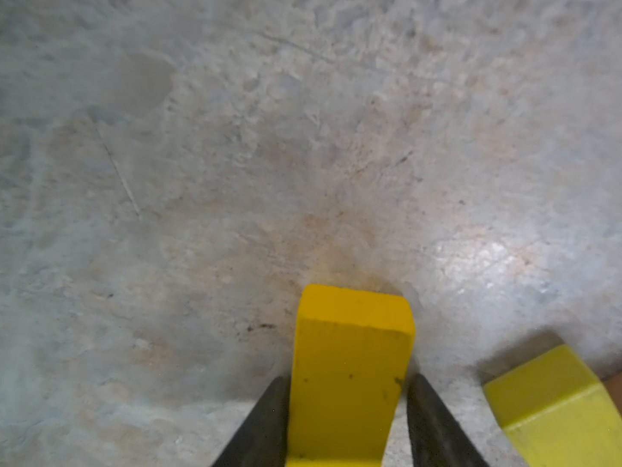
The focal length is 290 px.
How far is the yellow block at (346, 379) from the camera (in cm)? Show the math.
True size: about 2.8 cm
Endpoints: (291, 374), (402, 385)
Apparent size = sqrt((402 - 291)^2 + (385 - 374)^2) = 112 px
Distance from the camera = focal length * true size / apparent size = 290 * 2.8 / 112 = 7.2 cm
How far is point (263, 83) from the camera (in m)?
0.06
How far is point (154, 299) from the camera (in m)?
0.08
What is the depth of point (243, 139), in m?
0.07
